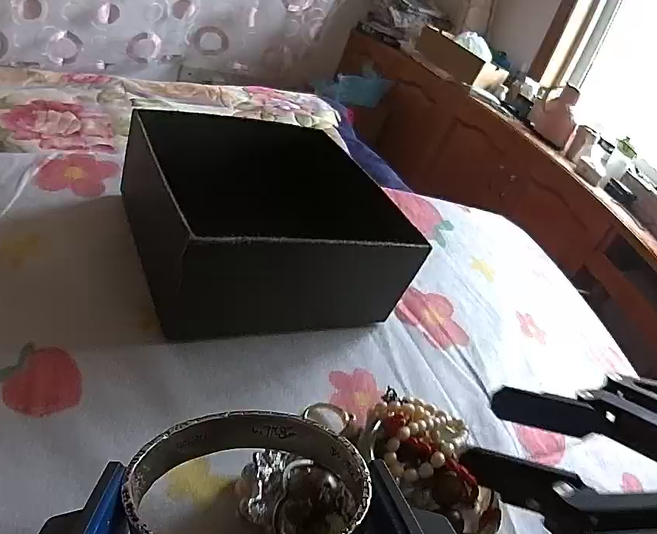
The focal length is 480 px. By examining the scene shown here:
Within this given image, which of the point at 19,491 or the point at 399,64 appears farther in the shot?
the point at 399,64

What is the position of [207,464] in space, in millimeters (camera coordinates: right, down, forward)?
(-44, 72, 159)

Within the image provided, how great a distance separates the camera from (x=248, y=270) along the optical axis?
0.19 m

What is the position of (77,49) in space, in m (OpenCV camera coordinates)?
(-0.965, -0.946, 1.613)

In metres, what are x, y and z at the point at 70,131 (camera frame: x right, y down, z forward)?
(-0.511, -0.301, 0.847)

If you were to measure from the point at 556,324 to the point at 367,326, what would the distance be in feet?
0.69

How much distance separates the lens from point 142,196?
22.2 cm

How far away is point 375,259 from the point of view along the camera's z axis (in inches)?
8.67

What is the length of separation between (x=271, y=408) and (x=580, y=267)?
4.448 ft

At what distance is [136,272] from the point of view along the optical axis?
0.22 m

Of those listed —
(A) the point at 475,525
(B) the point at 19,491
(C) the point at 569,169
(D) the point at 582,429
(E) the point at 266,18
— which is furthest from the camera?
(E) the point at 266,18

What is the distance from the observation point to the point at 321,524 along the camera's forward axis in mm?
133

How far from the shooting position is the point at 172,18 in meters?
1.73

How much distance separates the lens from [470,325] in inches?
12.16

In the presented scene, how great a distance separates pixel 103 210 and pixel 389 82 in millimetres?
1890

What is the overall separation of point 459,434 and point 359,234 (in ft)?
0.43

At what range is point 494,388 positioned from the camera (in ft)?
0.88

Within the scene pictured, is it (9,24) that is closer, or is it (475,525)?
(475,525)

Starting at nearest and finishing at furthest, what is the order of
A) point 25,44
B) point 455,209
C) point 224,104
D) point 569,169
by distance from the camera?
point 455,209, point 224,104, point 569,169, point 25,44

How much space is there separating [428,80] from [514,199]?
2.059 feet

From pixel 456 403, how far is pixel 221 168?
195mm

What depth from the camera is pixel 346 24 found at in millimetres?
2089

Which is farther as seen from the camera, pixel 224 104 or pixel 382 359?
pixel 224 104
